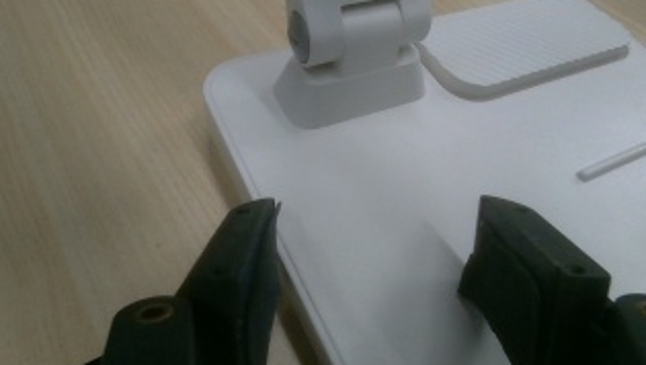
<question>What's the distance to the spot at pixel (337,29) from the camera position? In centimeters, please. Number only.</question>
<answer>11.7</answer>
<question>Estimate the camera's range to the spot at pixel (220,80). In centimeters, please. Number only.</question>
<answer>14.1</answer>
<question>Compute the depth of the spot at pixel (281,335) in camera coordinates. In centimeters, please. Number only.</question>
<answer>10.9</answer>
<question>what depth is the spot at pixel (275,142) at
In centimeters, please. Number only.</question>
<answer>12.8</answer>
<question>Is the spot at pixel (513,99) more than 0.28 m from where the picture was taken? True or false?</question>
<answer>false</answer>
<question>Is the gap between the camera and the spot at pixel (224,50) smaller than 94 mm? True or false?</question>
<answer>false</answer>
